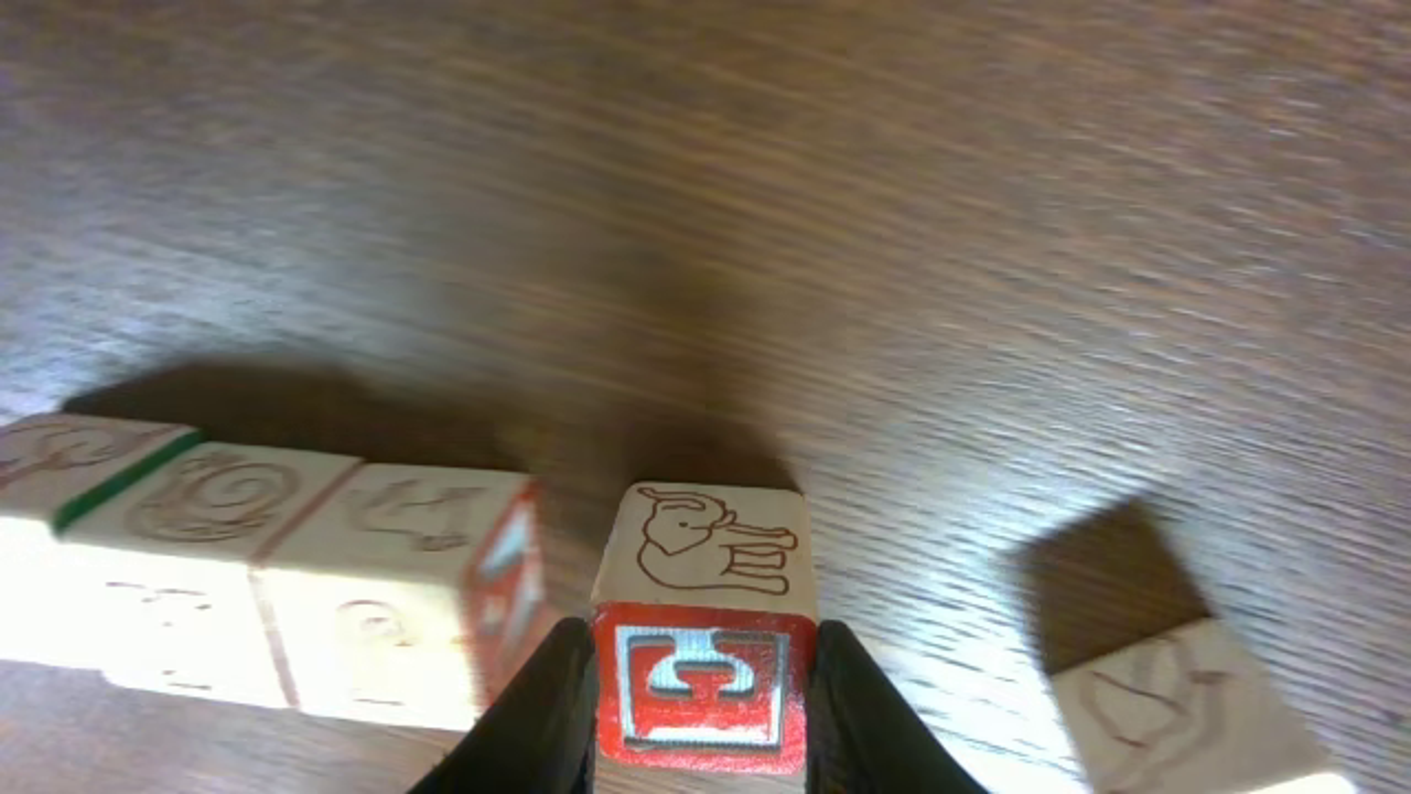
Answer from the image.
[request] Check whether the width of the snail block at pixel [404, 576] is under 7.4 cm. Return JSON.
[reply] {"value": true}
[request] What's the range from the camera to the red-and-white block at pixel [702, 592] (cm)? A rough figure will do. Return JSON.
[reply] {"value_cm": 9}
